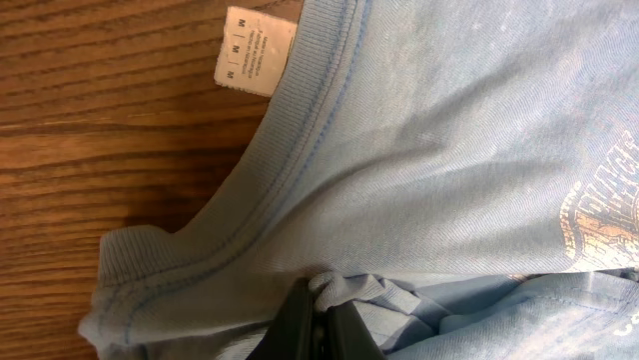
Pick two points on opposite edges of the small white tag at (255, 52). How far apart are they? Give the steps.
Real span ≈ 2.2 cm
Opposite edges: (223, 44), (286, 60)
Span in the image = √((286 − 223)² + (60 − 44)²) = 65 px
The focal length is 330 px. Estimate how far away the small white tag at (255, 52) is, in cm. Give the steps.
Depth = focal length × real span ÷ span in the image = 330 × 2.2 ÷ 65 = 11.2 cm
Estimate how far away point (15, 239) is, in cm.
11.8
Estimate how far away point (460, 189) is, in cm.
12.6
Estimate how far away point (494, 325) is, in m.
0.130
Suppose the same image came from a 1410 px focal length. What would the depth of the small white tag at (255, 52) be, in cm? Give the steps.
Depth = focal length × real span ÷ span in the image = 1410 × 2.2 ÷ 65 = 47.7 cm
